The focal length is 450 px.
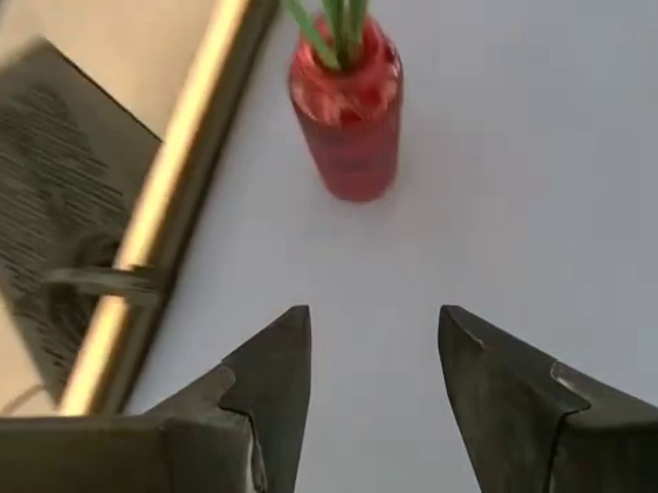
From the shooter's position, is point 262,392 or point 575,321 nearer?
point 262,392

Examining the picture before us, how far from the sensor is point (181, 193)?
11.86 inches

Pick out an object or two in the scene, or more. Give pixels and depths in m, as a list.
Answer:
- red vase (347, 102): 0.186 m

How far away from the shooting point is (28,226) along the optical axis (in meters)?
0.642

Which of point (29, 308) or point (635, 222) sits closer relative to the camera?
point (635, 222)

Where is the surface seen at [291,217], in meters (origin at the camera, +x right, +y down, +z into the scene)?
(-0.026, -0.020, 0.303)

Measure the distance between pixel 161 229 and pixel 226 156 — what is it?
2.66 inches

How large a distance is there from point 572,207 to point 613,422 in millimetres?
261

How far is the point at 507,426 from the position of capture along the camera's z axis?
71mm

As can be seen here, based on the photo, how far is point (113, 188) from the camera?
2.081ft

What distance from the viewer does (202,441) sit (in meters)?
0.043

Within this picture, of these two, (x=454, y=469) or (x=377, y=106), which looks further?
(x=454, y=469)

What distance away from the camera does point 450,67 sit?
12.14 inches

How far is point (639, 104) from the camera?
28.8cm

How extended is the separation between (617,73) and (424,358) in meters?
0.230

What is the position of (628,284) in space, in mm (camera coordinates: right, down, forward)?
(185, 23, 269)

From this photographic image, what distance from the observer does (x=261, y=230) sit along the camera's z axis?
30.3 centimetres

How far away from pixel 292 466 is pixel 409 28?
31.3 centimetres
